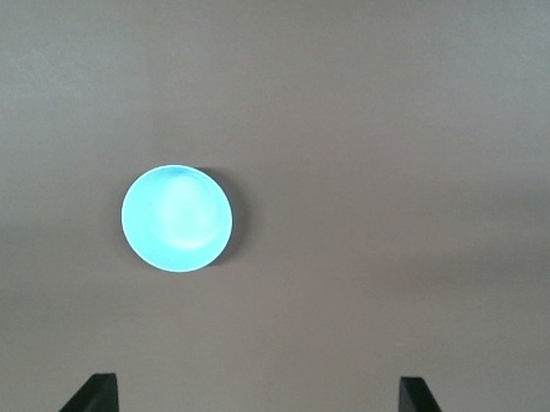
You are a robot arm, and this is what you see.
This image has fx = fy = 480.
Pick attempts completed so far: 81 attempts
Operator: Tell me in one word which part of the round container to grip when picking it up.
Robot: Rim
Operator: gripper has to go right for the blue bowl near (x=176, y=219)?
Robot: No
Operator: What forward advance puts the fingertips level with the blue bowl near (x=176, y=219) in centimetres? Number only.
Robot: 40
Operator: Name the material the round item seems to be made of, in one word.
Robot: Plastic
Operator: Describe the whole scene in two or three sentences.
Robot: A round, bright cyan bowl sits on a plain greyish-brown surface, left of center, with a soft shadow on its right side. Two dark gripper tips poke in at the bottom edge of the view. The rest of the surface is empty.
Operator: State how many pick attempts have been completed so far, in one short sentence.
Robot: 81 pick attempts have been completed so far.
